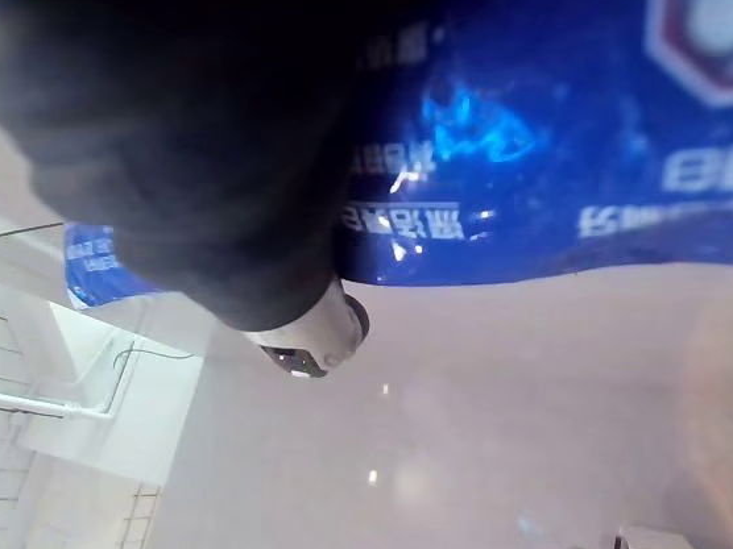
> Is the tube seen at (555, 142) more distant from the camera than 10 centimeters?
no
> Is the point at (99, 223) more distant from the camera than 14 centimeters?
no
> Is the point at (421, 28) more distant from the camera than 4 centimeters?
yes
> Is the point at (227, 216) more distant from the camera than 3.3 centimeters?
yes
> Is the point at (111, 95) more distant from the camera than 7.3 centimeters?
no
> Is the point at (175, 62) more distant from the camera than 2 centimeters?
yes
